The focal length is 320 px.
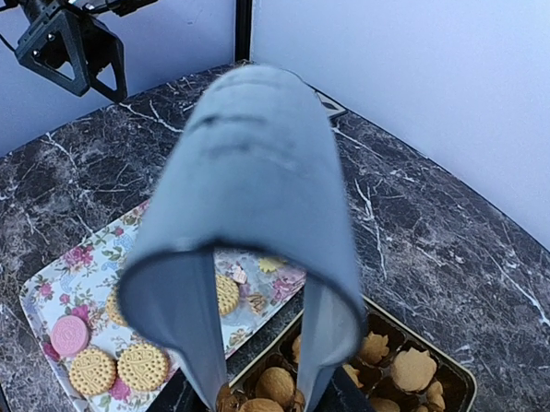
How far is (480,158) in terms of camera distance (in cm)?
48.1

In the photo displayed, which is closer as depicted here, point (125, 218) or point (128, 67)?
point (125, 218)

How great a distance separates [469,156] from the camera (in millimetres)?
498

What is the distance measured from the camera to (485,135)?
1.495ft

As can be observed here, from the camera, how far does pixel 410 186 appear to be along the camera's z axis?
0.471m

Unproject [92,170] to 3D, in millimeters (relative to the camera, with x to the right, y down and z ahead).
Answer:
(-281, -57, 431)

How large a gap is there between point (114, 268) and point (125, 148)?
0.232 metres

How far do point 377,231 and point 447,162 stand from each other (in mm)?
262

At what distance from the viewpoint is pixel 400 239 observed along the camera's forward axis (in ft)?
1.301

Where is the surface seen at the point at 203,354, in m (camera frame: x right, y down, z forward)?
(-0.015, 0.031, 0.061)

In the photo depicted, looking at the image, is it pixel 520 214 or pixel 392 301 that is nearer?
pixel 392 301

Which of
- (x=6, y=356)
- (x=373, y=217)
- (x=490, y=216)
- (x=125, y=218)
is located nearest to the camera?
(x=6, y=356)

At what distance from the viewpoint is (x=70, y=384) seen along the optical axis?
0.218 meters

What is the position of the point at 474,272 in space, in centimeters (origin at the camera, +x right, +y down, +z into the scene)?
(27.5, 8.9, 36.9)

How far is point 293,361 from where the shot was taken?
245mm

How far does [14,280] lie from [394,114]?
682mm

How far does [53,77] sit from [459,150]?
0.608 metres

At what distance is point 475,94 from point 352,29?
26.5cm

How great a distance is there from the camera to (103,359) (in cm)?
24.1

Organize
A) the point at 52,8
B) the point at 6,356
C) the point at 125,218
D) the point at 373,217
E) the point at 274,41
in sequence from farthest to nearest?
the point at 274,41, the point at 373,217, the point at 125,218, the point at 6,356, the point at 52,8

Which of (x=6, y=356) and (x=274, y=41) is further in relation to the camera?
(x=274, y=41)

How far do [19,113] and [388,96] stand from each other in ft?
2.386

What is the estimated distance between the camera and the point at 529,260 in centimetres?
39.1
